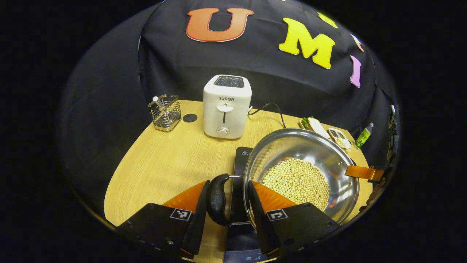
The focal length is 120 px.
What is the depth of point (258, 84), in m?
0.49
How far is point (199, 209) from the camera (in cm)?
7.8
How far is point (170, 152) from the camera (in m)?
0.26
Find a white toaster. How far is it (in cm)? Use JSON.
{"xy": [227, 88], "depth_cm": 25.1}
